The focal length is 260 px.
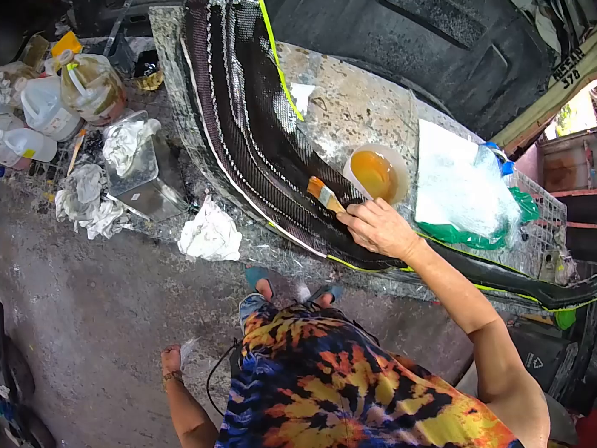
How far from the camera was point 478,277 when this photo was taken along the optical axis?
720 millimetres

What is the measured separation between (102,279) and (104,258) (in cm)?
14.2

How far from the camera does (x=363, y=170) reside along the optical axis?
699 millimetres

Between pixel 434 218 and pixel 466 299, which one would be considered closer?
pixel 466 299

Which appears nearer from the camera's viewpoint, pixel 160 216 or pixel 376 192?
pixel 160 216

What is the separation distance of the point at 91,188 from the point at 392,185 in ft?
2.67

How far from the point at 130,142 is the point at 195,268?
106.4 centimetres

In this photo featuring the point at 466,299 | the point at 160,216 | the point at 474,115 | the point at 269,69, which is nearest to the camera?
the point at 269,69

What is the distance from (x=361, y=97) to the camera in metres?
0.74

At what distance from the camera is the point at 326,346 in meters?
0.38

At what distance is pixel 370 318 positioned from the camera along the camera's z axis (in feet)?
4.97

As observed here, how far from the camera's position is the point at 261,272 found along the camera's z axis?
4.395ft

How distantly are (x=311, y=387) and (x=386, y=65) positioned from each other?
1.61 meters

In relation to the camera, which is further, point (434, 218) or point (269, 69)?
point (434, 218)

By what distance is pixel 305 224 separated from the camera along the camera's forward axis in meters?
0.52

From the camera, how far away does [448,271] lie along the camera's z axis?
40.0 centimetres

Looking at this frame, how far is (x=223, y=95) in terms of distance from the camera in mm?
322

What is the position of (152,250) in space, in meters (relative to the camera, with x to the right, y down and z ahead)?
(-0.822, 0.146, 1.303)

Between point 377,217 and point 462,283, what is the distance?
197 millimetres

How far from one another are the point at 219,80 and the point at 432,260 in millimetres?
442

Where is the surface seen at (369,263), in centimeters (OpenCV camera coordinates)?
(17.1, 9.4, 61.1)

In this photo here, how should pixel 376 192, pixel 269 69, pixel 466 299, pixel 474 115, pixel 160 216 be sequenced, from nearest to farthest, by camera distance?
pixel 269 69, pixel 466 299, pixel 160 216, pixel 376 192, pixel 474 115

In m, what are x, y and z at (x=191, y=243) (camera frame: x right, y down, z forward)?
(-0.266, 0.048, 0.611)
